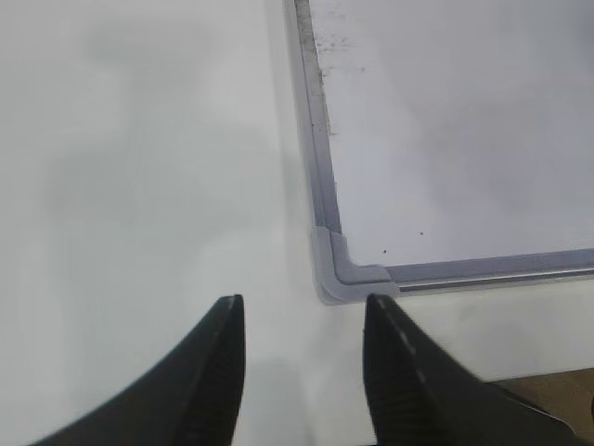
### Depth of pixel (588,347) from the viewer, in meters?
0.285 m.

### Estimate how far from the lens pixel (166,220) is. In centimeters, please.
29.7 cm.

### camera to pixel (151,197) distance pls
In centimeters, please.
30.1 cm.

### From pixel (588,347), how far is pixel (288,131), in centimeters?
23.6 cm.

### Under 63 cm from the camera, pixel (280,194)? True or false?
True.

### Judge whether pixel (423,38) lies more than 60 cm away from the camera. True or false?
False.

